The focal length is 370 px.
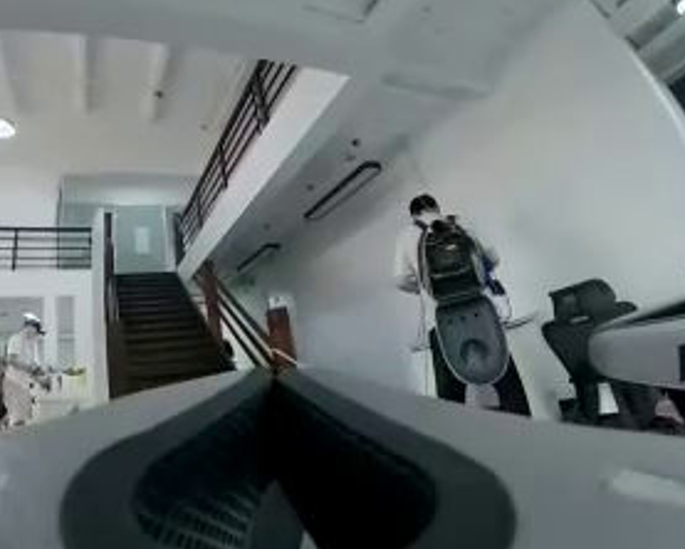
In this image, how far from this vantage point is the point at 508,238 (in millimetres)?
2790

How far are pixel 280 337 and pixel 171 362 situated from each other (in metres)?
1.703

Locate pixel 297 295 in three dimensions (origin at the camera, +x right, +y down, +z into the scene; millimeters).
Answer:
(-600, 297, 5169)

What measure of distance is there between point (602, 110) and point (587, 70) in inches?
11.18

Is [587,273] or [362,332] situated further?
[362,332]

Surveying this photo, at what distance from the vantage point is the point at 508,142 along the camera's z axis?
2646mm

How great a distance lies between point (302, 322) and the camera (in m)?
5.126

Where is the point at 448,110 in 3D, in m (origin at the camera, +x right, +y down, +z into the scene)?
(0.956, -1.362, 2.998)

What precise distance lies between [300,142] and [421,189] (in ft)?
4.233

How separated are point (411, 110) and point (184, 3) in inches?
85.69

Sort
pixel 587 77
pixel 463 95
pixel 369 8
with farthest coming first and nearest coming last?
pixel 463 95
pixel 587 77
pixel 369 8

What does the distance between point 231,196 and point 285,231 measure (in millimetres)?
1236

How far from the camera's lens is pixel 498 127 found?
2.683 meters

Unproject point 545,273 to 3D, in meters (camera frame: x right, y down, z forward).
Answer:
(1.425, 0.033, 2.594)

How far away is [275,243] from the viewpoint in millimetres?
5162

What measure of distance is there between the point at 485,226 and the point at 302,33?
2.030 metres

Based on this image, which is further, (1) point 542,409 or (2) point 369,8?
(1) point 542,409

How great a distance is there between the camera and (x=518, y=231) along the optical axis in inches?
106.79

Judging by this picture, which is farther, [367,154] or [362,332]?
[362,332]

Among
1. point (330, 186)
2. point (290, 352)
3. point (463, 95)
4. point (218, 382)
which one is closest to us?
point (218, 382)

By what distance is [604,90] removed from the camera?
2.030 meters

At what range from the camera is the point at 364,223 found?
3997mm

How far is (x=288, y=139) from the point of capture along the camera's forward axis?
2.715 meters
